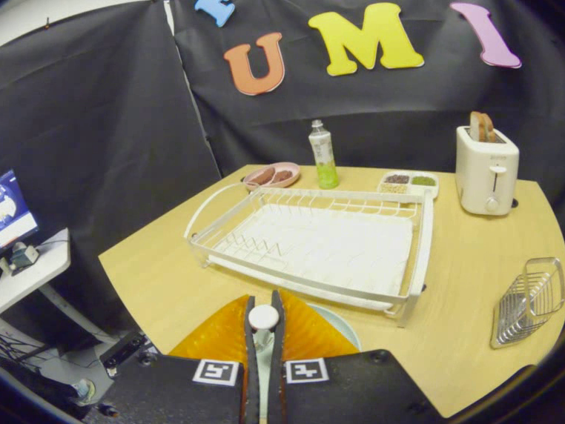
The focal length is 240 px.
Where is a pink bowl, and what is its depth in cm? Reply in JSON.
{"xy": [271, 176], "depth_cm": 83.5}
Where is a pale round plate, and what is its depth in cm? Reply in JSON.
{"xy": [341, 323], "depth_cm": 23.3}
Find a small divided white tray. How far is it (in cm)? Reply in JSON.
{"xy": [408, 183], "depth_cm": 56.7}
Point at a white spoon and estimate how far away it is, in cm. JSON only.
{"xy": [262, 318], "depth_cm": 10.4}
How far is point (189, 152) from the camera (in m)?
1.105
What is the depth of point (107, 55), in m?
0.685
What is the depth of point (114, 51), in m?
0.698
